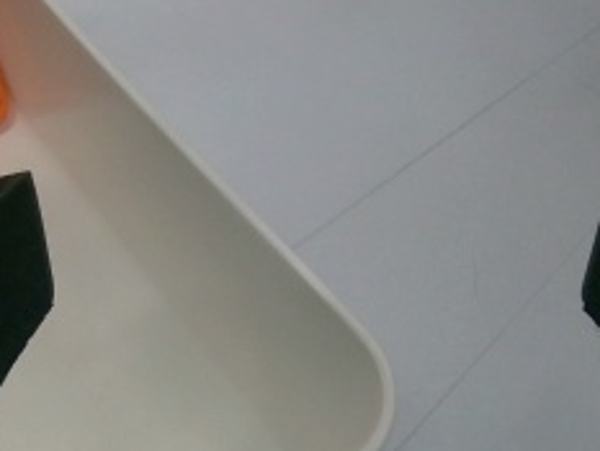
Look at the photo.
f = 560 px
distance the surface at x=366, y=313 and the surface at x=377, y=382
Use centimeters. ~11.8 centimeters.
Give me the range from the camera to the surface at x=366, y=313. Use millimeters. ~250 millimeters.
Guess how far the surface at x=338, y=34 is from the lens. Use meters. ~0.363 meters.
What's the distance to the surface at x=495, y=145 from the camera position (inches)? ~13.1 inches.
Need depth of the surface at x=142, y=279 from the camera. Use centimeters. ~23.2 centimeters.
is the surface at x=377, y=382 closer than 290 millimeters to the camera Yes.
